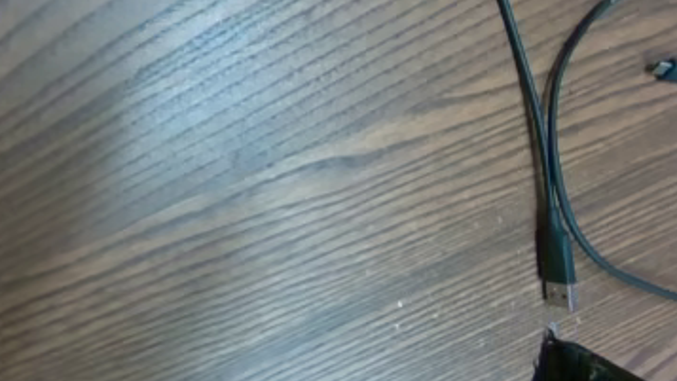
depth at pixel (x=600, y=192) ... 0.34 meters
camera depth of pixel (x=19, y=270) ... 0.25 meters
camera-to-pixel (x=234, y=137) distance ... 0.27 meters
